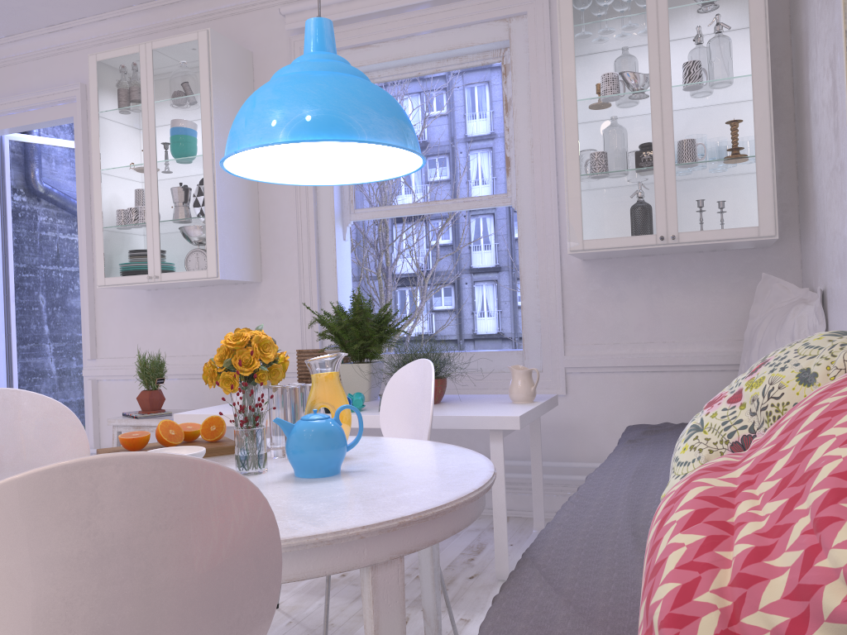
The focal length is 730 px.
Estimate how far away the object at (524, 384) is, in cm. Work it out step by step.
Endpoints: (523, 365), (523, 403)
True span ~ 15.7 cm
Apparent span = 403 - 365 = 38 px
Depth = focal length * true span / apparent span = 730 * 15.7 / 38 = 301.6 cm
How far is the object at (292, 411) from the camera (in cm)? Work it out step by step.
Endpoints: (291, 383), (281, 457)
True span ~ 19.7 cm
Apparent span = sqrt((291 - 281)**2 + (457 - 383)**2) = 75 px
Depth = focal length * true span / apparent span = 730 * 19.7 / 75 = 191.7 cm
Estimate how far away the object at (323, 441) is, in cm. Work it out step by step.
Endpoints: (285, 449), (362, 434)
True span ~ 17.8 cm
Apparent span = sqrt((362 - 285)**2 + (449 - 434)**2) = 78 px
Depth = focal length * true span / apparent span = 730 * 17.8 / 78 = 166.6 cm
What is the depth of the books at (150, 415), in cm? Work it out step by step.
Endpoints: (122, 415), (172, 413)
True span ~ 26.9 cm
Apparent span = sqrt((172 - 122)**2 + (415 - 413)**2) = 50 px
Depth = focal length * true span / apparent span = 730 * 26.9 / 50 = 392.7 cm
